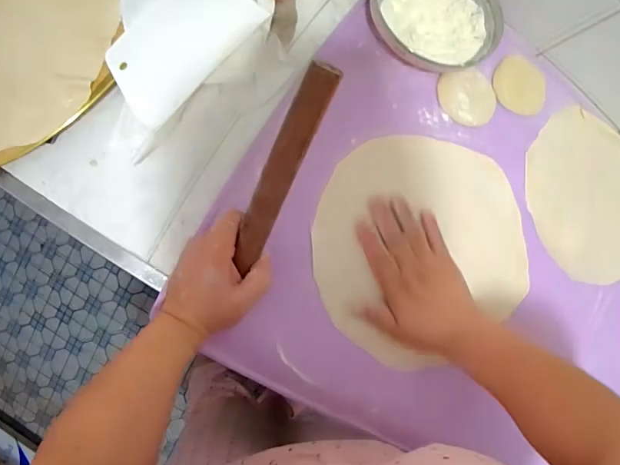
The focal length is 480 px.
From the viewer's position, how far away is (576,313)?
1.711ft

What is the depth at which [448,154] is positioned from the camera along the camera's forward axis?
0.491 meters

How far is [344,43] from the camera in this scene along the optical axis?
479 mm

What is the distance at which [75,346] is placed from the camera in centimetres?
114.3

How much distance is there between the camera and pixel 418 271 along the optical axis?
46.0cm

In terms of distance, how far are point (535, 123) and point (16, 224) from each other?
1259 mm

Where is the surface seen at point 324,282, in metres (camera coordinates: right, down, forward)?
(0.014, 0.048, 0.459)

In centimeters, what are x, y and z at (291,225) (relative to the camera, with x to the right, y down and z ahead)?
(-1.8, -0.7, 46.4)

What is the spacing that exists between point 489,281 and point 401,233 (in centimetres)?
12.2

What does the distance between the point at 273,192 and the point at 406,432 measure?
0.991 ft

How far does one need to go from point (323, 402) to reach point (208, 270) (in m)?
0.193

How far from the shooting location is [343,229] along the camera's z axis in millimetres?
469

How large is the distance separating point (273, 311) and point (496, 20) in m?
0.389

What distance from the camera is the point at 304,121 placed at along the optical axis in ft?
1.091

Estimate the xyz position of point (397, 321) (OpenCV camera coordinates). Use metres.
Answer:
(0.084, 0.086, 0.446)

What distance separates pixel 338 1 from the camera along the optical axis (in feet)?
1.586

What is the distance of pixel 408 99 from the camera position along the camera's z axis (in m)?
0.484

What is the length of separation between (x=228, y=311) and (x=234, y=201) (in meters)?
0.120
